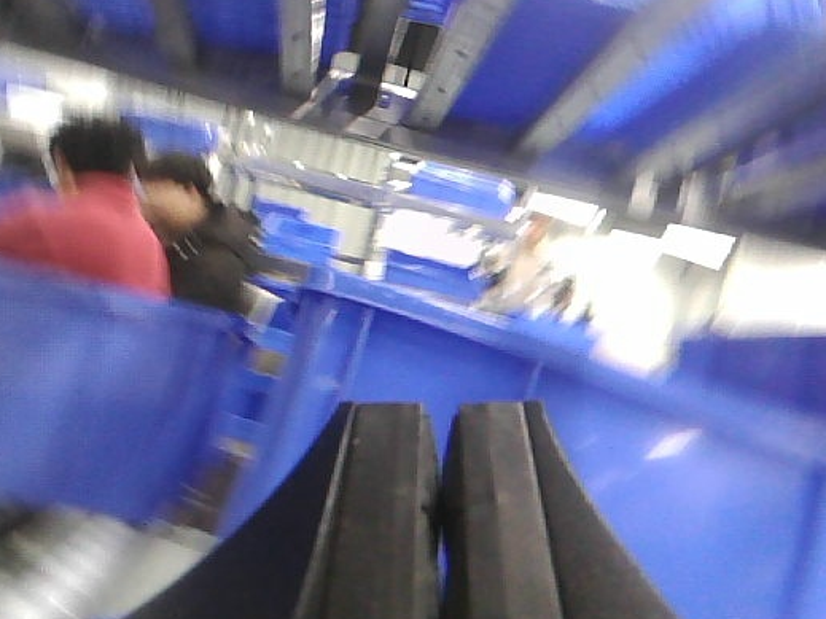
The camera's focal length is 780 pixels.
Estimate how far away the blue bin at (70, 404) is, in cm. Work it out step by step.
Real size ≈ 18.5 cm
Edges: (50, 503), (96, 285)
Size in pixels = √((96 - 50)² + (503 - 285)²) = 223 px
Depth = focal length · real size / size in pixels = 780 · 18.5 / 223 = 64.7 cm
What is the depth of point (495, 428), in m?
0.104
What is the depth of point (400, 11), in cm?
80.1
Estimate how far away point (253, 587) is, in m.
0.077
